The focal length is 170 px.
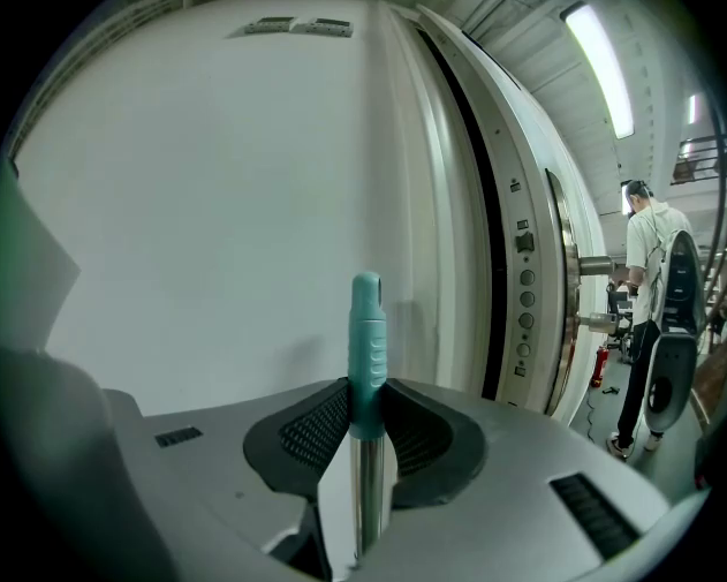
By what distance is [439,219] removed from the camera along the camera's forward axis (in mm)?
135

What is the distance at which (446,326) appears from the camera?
0.137 meters

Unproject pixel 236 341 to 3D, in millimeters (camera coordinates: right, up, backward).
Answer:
(-99, -39, -116)

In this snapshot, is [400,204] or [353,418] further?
[400,204]

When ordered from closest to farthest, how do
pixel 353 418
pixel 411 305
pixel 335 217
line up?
pixel 353 418
pixel 335 217
pixel 411 305

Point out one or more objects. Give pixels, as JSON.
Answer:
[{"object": "metal pole", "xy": [365, 491]}]

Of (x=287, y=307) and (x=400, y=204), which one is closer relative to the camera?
(x=287, y=307)

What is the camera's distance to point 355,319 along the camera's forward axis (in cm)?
10.6

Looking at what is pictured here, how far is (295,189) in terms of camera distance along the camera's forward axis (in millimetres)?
129

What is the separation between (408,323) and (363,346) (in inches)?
2.84

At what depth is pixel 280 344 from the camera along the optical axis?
0.127 meters

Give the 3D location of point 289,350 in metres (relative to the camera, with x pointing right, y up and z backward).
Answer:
(-0.059, -0.048, -0.129)

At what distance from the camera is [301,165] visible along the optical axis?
12.9 cm

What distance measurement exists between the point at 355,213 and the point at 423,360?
0.145 m

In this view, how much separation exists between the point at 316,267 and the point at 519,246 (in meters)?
0.245

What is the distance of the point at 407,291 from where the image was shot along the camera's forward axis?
0.524ft

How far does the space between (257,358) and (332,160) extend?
0.601 feet

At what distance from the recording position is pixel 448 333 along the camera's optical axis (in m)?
0.138
